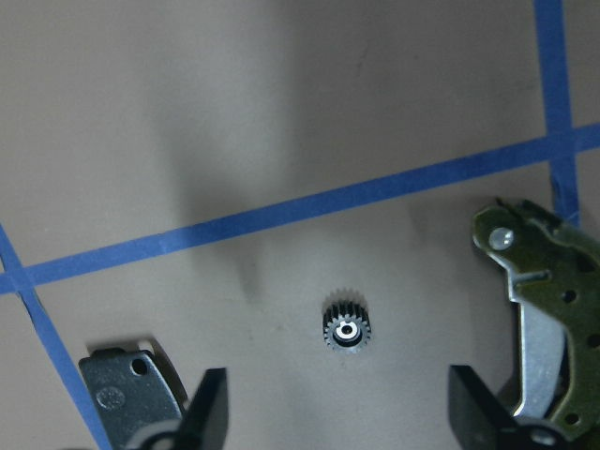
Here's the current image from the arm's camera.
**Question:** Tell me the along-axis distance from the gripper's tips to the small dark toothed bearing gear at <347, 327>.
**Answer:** About 3.7 cm, forward only.

